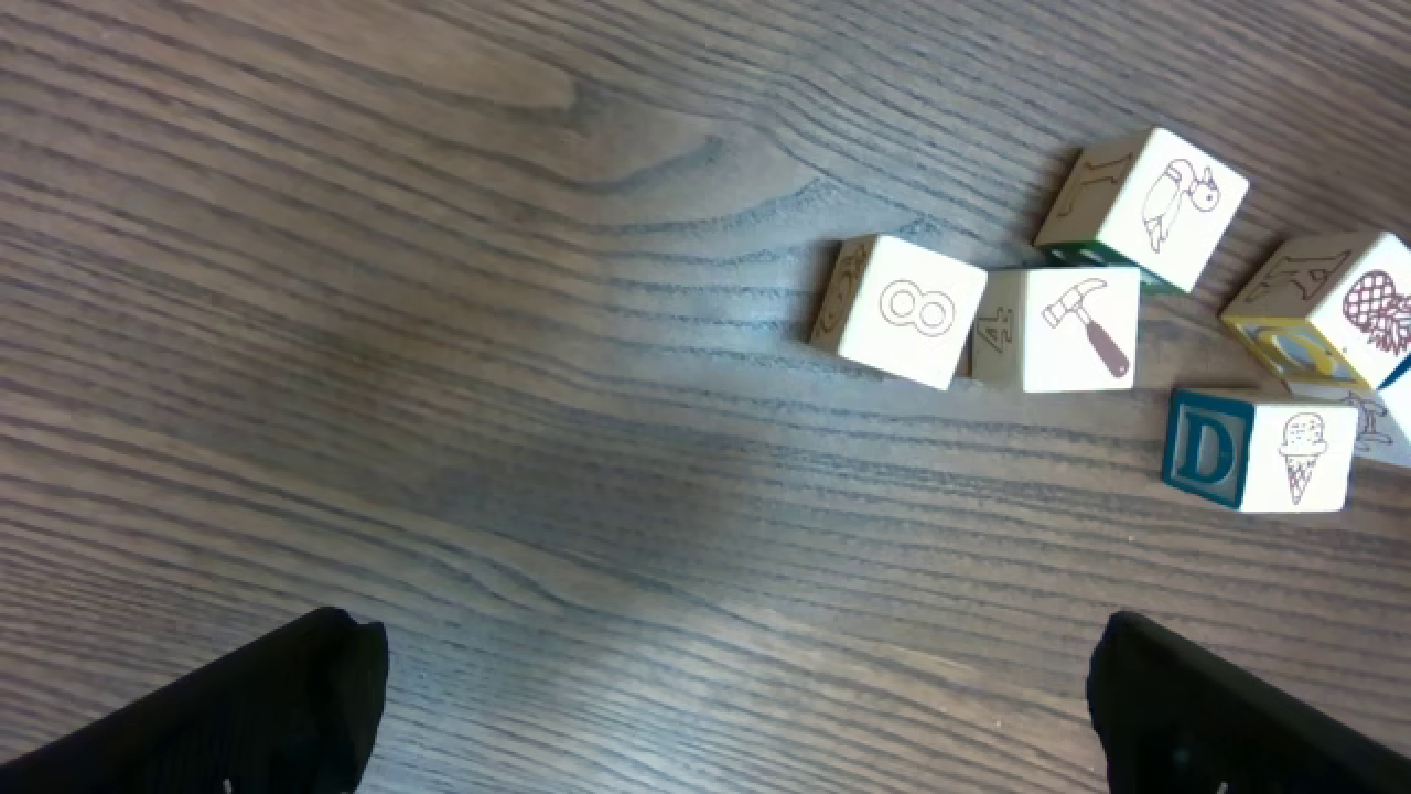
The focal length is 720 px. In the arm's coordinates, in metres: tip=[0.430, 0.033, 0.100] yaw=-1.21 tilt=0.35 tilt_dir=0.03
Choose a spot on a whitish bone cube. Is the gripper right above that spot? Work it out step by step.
Whitish bone cube: pixel (1257, 444)
Spot straight below the gripper: (659, 471)
Error right in the picture ≈ 0.157 m
Error up in the picture ≈ 0.010 m
Picture right, in the arm's axes = (cos(yaw), sin(yaw)) = (cos(-1.21), sin(-1.21)) = (0.353, -0.936)
Picture up, in the arm's axes = (-sin(yaw), cos(yaw)) = (0.936, 0.353)
Move = error right × picture right + error up × picture up = 0.157 × (0.353, -0.936) + 0.010 × (0.936, 0.353) = (0.065, -0.143) m
New position = tip + move = (0.430, 0.033) + (0.065, -0.143) = (0.495, -0.110) m
Distance to move = √(0.065² + (-0.143)²) = 0.157 m
Lined up (within 0.02 m)? 0.157 ≥ 0.02, so no
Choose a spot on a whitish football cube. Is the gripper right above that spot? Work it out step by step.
Whitish football cube: pixel (905, 290)
Spot straight below the gripper: (659, 471)
Error right in the picture ≈ 0.057 m
Error up in the picture ≈ 0.050 m
Picture right, in the arm's axes = (cos(yaw), sin(yaw)) = (cos(-1.21), sin(-1.21)) = (0.353, -0.936)
Picture up, in the arm's axes = (-sin(yaw), cos(yaw)) = (0.936, 0.353)
Move = error right × picture right + error up × picture up = 0.057 × (0.353, -0.936) + 0.050 × (0.936, 0.353) = (0.067, -0.036) m
New position = tip + move = (0.430, 0.033) + (0.067, -0.036) = (0.497, -0.003) m
Distance to move = √(0.067² + (-0.036)²) = 0.076 m
Lined up (within 0.02 m)? 0.076 ≥ 0.02, so no
